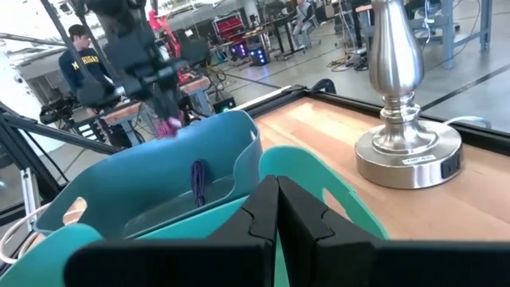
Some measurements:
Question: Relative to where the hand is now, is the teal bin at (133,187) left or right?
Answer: Pretty sure it's left.

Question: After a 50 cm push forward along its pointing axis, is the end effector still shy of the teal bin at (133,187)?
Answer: Nope.

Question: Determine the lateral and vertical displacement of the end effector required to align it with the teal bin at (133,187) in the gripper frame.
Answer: Go 22.4 cm to the left and 18.0 cm down.

